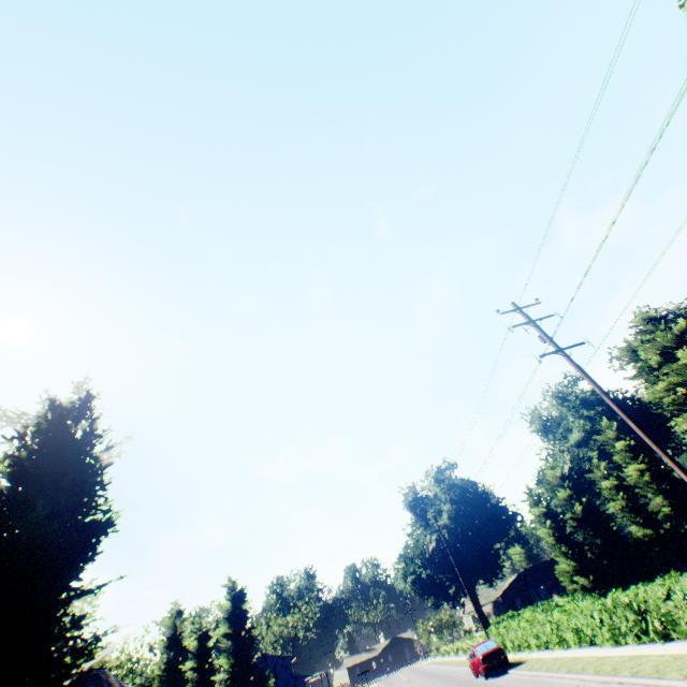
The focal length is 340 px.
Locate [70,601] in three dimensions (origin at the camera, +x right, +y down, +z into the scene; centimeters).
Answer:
(-527, 498, 663)

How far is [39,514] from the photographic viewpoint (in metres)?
6.71

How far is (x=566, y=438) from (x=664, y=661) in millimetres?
53718

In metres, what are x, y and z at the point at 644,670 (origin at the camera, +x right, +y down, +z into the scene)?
(9.72, 10.55, 11.09)

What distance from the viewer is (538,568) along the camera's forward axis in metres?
47.6

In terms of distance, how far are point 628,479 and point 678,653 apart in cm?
4214

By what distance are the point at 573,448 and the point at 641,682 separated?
154ft

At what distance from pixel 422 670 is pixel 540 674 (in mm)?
47652

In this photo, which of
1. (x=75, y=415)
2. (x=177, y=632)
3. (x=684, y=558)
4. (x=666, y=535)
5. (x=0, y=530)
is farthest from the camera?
(x=177, y=632)

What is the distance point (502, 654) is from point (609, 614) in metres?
10.1

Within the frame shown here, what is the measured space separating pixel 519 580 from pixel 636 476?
36764 mm

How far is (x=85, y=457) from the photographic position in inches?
328

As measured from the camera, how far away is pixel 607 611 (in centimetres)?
1603

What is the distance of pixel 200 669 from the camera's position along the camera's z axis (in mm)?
50750

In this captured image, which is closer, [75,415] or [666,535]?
[75,415]

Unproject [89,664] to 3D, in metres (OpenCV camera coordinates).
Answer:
(-5.00, 6.34, 6.77)

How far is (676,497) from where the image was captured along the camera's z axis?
38.5m

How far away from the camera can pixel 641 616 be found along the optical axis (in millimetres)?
15133

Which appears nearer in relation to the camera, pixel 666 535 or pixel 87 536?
pixel 87 536

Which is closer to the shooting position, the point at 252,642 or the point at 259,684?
the point at 259,684

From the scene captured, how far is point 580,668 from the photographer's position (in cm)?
1465

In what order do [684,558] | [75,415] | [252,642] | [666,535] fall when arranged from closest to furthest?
[75,415] < [684,558] < [666,535] < [252,642]

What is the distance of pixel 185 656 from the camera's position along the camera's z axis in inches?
2793
